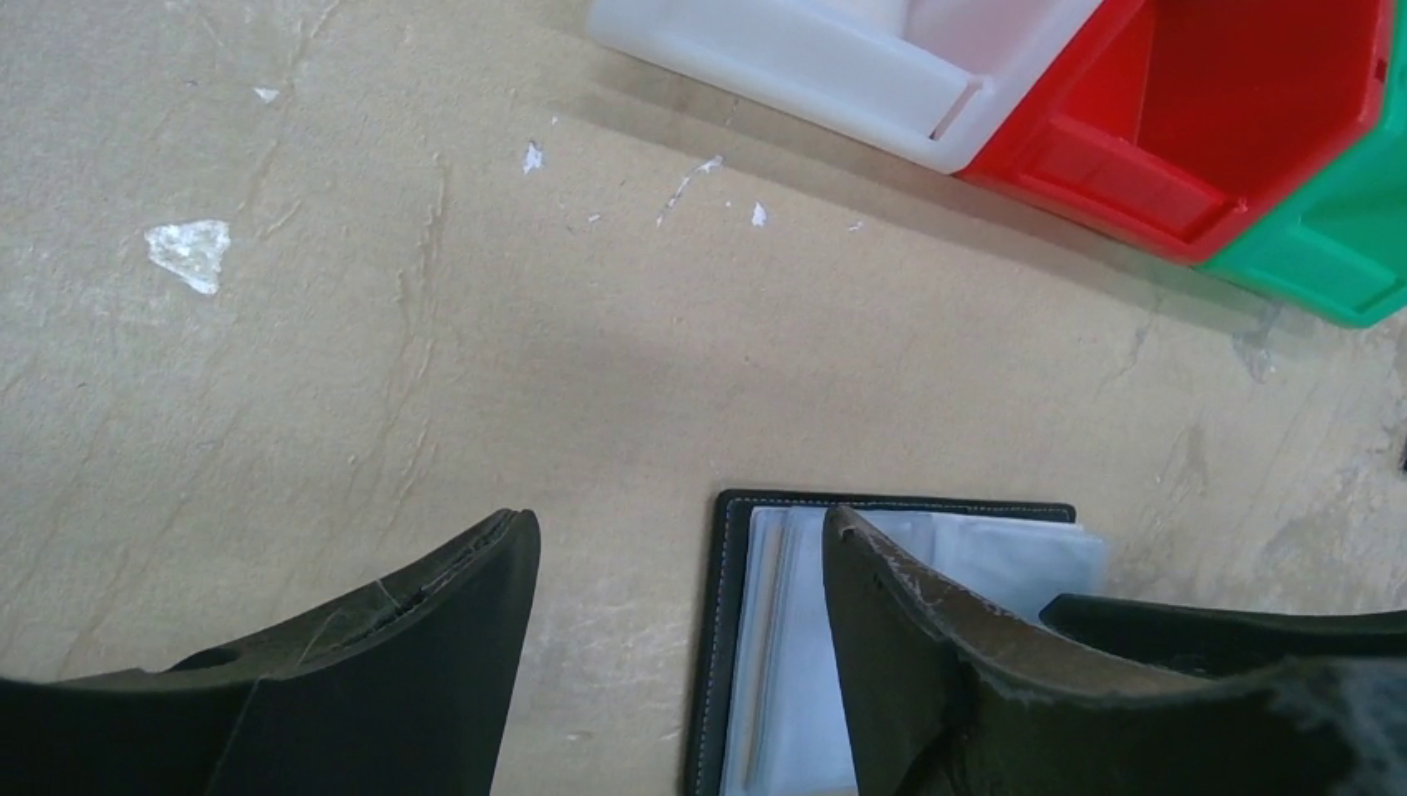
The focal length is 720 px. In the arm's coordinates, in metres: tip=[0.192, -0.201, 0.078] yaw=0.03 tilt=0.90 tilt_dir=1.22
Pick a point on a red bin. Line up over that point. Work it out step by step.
Red bin: pixel (1203, 98)
Going straight down, the gripper lands at: (590, 486)
Gap right in the picture ≈ 0.229 m
Gap up in the picture ≈ 0.140 m
Picture right, in the arm's axes = (cos(yaw), sin(yaw)) = (cos(0.03), sin(0.03)) = (1.000, 0.030)
Picture up, in the arm's axes = (-sin(yaw), cos(yaw)) = (-0.030, 1.000)
Move = gap right × picture right + gap up × picture up = 0.229 × (1.000, 0.030) + 0.140 × (-0.030, 1.000) = (0.225, 0.147) m
New position = tip + move = (0.192, -0.201) + (0.225, 0.147) = (0.417, -0.054) m
Length of the move = √(0.225² + 0.147²) = 0.269 m
Lined up already (within 0.02 m)? 0.269 ≥ 0.02, so no
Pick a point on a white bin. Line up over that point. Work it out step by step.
White bin: pixel (906, 73)
Going straight down, the gripper lands at: (590, 486)
Gap right in the picture ≈ 0.075 m
Gap up in the picture ≈ 0.115 m
Picture right, in the arm's axes = (cos(yaw), sin(yaw)) = (cos(0.03), sin(0.03)) = (1.000, 0.030)
Picture up, in the arm's axes = (-sin(yaw), cos(yaw)) = (-0.030, 1.000)
Move = gap right × picture right + gap up × picture up = 0.075 × (1.000, 0.030) + 0.115 × (-0.030, 1.000) = (0.072, 0.117) m
New position = tip + move = (0.192, -0.201) + (0.072, 0.117) = (0.264, -0.084) m
Length of the move = √(0.072² + 0.117²) = 0.137 m
Lined up already (within 0.02 m)? 0.137 ≥ 0.02, so no
